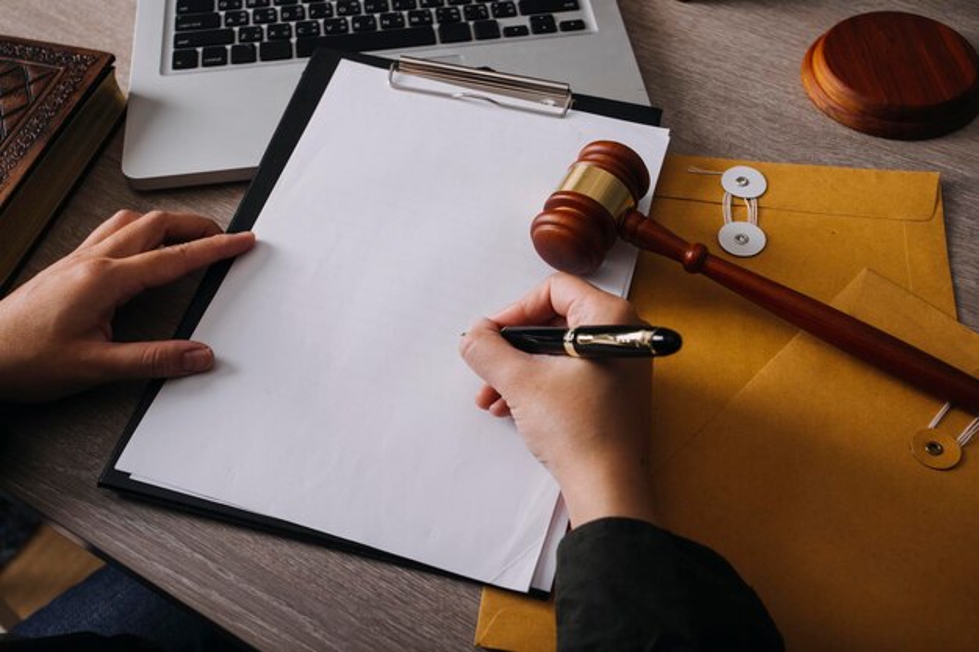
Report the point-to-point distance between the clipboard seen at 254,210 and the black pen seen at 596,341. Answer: 24.2 cm
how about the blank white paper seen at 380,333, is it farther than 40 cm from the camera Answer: Yes
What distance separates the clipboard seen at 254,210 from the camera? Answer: 79.6 cm
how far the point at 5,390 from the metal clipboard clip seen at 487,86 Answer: 33.6 cm
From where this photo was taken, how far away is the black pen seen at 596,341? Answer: 67.2 cm
